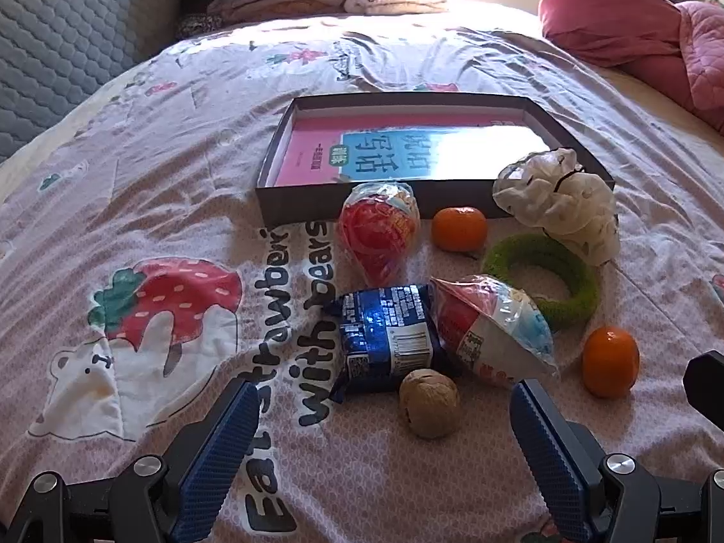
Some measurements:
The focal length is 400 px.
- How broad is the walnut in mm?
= 29
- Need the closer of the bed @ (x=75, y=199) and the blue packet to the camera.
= blue packet
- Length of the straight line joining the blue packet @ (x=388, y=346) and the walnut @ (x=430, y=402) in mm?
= 38
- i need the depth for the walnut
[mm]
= 173
